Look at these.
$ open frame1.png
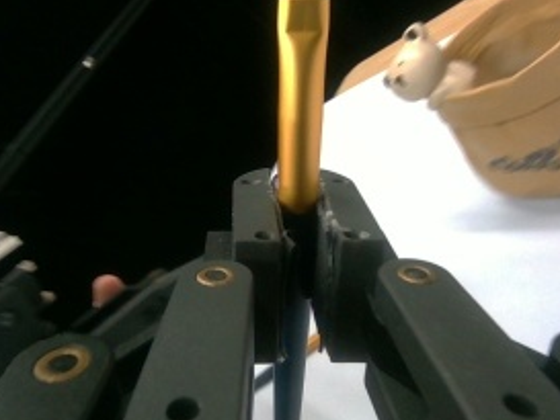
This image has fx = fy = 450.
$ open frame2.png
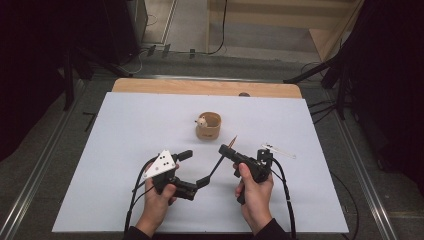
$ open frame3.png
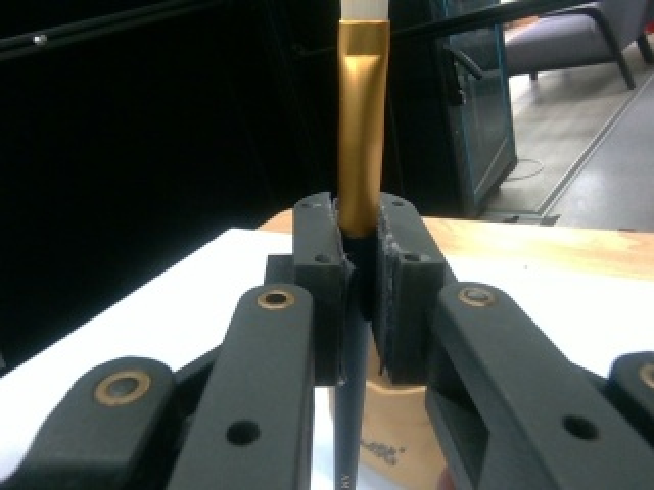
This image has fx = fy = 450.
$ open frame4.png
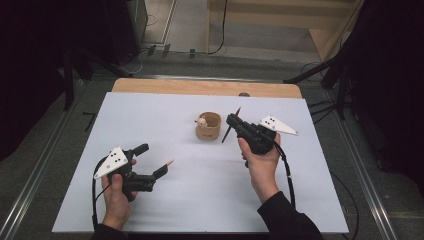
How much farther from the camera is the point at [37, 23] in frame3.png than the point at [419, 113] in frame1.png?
0.564 metres
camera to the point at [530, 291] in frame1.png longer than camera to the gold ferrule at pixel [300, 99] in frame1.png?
yes
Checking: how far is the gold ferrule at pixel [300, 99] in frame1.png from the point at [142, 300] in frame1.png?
0.131 metres
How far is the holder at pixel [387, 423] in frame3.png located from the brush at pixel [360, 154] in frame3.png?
0.146 metres
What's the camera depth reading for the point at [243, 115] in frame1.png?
1.276 metres
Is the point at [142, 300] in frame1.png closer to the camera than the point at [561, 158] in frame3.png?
yes
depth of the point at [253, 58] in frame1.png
1.302 metres
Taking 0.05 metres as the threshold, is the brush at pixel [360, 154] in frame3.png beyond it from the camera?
yes
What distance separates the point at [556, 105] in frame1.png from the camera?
0.178 metres
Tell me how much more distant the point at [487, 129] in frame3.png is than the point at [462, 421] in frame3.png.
1.819 metres
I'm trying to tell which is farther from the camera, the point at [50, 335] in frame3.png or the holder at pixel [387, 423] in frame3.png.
the point at [50, 335] in frame3.png
